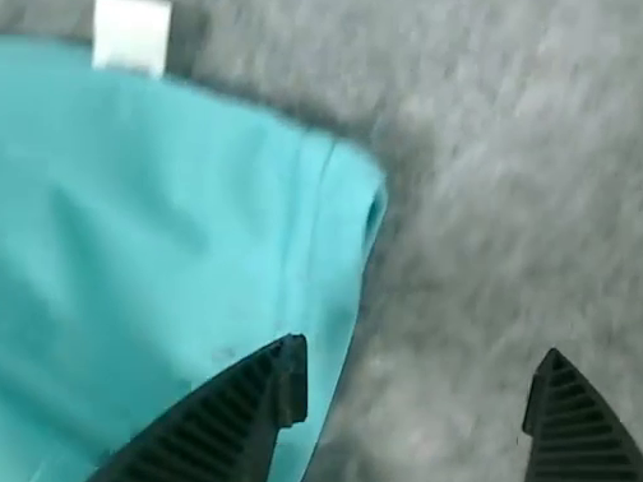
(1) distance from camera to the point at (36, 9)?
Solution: 12.7 centimetres
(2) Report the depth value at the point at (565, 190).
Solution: 14.0 centimetres
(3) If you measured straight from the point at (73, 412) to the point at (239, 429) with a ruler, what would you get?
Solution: 6.4 centimetres
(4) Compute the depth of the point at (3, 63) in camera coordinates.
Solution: 12.1 centimetres
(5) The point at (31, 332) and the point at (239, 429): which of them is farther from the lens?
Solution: the point at (31, 332)
